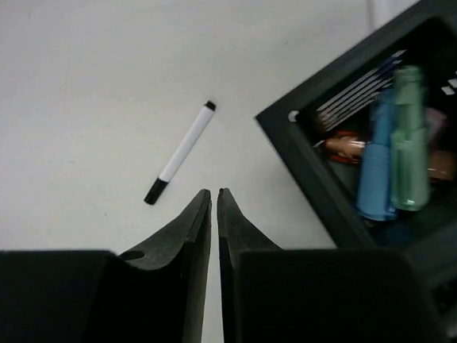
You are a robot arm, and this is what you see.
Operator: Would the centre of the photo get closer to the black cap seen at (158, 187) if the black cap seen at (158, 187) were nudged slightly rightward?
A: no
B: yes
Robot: B
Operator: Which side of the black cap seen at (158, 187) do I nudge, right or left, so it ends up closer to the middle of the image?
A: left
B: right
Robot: A
